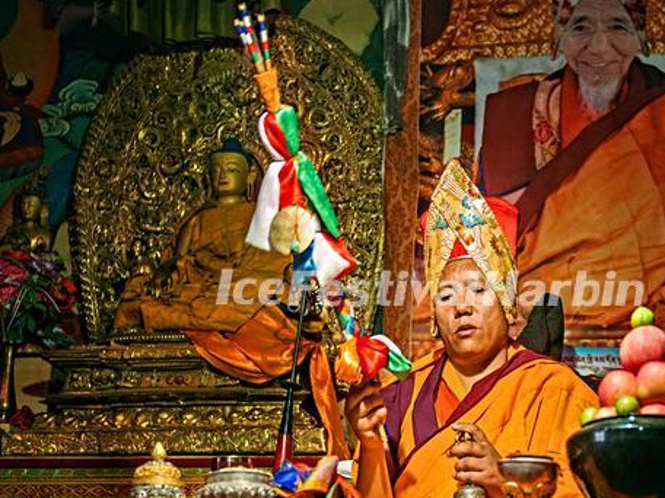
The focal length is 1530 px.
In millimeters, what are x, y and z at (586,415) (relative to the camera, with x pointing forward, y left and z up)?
(3104, -522, -343)

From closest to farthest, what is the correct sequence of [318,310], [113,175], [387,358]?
[387,358] → [318,310] → [113,175]

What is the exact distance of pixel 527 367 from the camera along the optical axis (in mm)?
4089

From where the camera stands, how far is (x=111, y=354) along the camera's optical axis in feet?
18.3

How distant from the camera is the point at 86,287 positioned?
6147 mm

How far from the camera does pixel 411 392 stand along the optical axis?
4.21 metres

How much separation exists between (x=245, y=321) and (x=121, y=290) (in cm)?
74

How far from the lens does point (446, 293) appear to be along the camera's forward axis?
4.25 metres

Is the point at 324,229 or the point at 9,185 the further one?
the point at 9,185

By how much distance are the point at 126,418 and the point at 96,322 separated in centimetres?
76

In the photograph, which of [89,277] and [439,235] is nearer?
[439,235]

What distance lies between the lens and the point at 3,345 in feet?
20.0

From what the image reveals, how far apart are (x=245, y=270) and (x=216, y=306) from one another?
0.70 feet

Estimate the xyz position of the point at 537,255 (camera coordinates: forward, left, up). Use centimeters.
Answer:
(577, -78, -2)

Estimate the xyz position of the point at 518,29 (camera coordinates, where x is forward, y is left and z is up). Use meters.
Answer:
(6.11, -0.74, 0.88)

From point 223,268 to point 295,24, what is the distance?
1.13 m

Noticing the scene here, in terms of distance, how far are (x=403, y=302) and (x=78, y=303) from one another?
1.33 meters

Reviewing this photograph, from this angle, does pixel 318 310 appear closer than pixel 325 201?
No

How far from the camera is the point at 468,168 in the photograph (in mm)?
5984

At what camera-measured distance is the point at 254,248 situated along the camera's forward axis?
19.4 ft

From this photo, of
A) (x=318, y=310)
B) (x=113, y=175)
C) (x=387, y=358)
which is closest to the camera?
(x=387, y=358)

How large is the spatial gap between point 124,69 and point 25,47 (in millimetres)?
540

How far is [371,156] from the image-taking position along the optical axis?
6.07 metres
